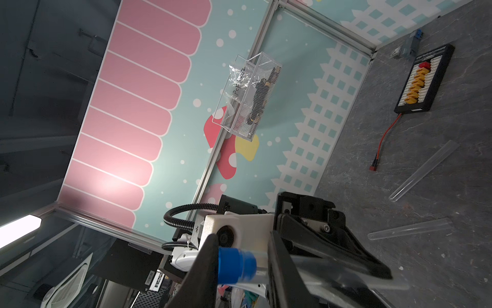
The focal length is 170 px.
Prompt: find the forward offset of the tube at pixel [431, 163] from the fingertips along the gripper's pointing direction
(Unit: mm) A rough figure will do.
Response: approx. 227 millimetres

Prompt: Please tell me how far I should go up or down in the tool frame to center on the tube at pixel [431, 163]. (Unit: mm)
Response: 83 millimetres down

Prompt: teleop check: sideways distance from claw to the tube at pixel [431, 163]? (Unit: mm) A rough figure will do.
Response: 364 millimetres to the right

